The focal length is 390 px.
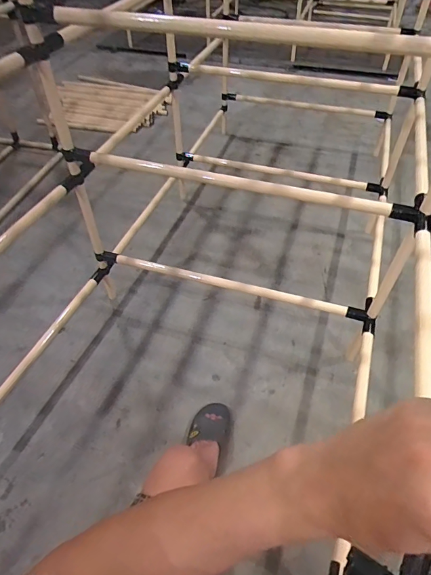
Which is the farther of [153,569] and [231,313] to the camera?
[231,313]

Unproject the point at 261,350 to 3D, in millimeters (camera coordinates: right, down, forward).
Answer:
(149, 201, 1236)

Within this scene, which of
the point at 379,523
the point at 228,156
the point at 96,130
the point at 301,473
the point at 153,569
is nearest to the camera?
the point at 379,523

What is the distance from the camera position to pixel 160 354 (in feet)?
3.985

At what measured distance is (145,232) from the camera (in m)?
1.678

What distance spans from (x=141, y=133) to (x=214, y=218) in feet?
2.877

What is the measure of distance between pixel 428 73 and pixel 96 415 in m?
1.406

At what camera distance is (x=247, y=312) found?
53.14 inches

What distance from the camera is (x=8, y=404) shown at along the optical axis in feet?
3.345

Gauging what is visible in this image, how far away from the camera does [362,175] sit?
187.4 centimetres

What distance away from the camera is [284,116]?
2.181 m

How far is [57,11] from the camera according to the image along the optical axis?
0.708 meters

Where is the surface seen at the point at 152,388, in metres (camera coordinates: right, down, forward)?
(-0.185, 0.300, 1.141)

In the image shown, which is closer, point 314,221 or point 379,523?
point 379,523

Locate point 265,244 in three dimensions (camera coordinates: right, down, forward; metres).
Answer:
(0.204, -0.174, 1.556)

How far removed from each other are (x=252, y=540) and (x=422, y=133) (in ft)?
3.579

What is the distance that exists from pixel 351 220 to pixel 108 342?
1.154 m

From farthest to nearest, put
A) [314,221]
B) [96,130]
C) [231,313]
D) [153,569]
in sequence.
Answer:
1. [96,130]
2. [314,221]
3. [231,313]
4. [153,569]

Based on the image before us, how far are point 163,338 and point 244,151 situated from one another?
49.38 inches

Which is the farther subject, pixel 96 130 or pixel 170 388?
pixel 96 130

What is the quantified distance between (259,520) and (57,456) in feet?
2.974

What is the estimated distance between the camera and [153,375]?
1169 mm

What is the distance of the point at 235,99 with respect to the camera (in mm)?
2051
